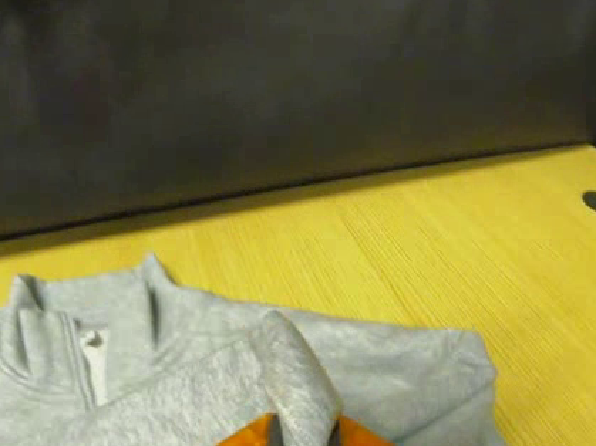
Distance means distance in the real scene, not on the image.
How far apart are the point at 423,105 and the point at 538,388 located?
31.5cm

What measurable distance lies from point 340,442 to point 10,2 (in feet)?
1.182

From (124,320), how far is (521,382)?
0.280 meters

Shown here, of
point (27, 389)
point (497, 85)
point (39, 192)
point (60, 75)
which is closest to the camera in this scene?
point (27, 389)

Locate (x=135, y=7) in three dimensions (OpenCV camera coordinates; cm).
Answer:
(-12.4, -18.6, 29.5)

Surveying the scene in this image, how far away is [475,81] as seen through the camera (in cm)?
43.1

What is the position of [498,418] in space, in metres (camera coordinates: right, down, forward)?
(0.127, 0.141, 0.245)

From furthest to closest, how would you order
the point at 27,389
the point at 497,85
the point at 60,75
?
the point at 497,85 > the point at 60,75 > the point at 27,389

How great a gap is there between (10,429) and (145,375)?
0.106m

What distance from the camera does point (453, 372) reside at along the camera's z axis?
0.259 meters

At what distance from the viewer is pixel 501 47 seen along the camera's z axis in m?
0.412

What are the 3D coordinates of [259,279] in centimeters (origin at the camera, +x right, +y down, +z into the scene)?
(-3.1, 5.1, 36.2)

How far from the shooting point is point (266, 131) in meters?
0.389

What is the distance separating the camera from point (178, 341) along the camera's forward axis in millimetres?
284

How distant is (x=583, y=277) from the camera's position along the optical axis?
1.163 feet

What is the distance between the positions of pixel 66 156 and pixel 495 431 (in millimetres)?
395

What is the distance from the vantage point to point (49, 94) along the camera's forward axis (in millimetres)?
310

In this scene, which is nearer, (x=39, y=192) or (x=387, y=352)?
(x=387, y=352)

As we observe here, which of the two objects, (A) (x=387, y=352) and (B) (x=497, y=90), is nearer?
(A) (x=387, y=352)

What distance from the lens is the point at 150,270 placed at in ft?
1.125

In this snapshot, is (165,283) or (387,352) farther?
(165,283)

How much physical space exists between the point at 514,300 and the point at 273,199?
0.251 m

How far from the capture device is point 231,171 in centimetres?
40.8
